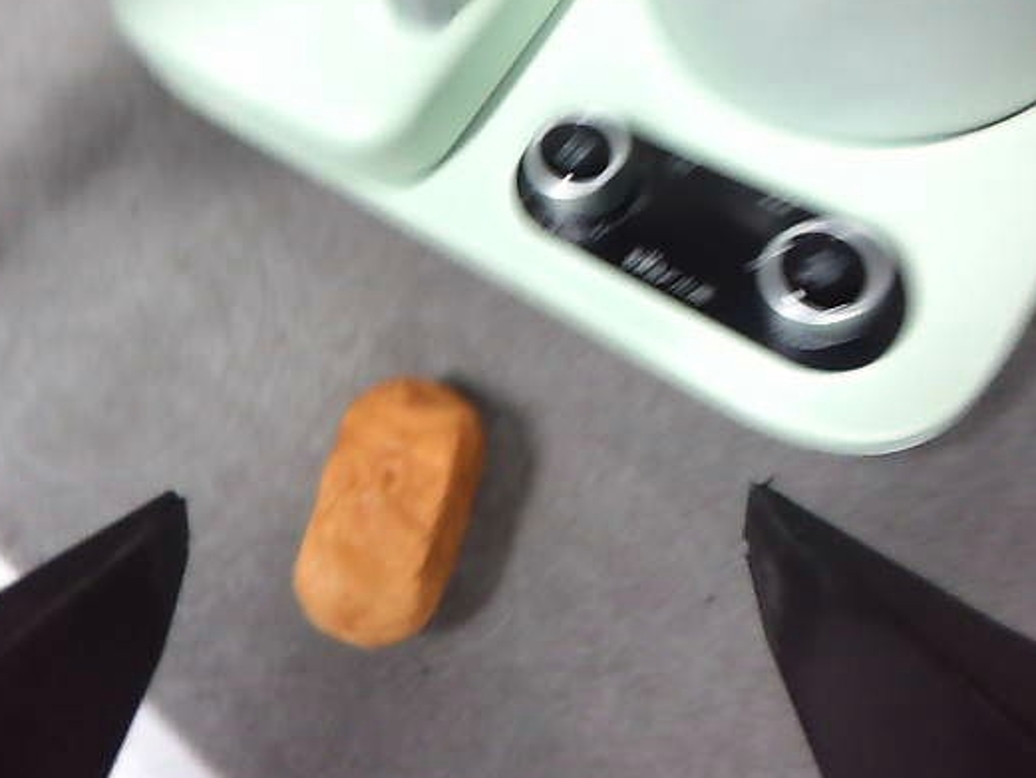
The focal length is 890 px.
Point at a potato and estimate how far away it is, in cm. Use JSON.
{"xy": [406, 456], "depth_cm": 30.0}
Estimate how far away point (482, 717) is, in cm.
30.7
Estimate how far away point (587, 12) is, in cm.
33.4
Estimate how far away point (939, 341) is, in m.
0.259
